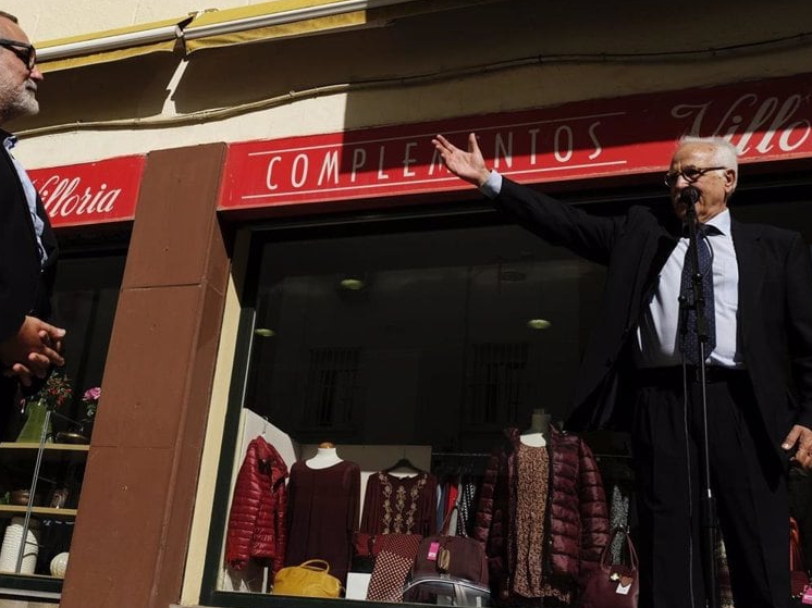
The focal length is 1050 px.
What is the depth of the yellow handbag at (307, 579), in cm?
616.8
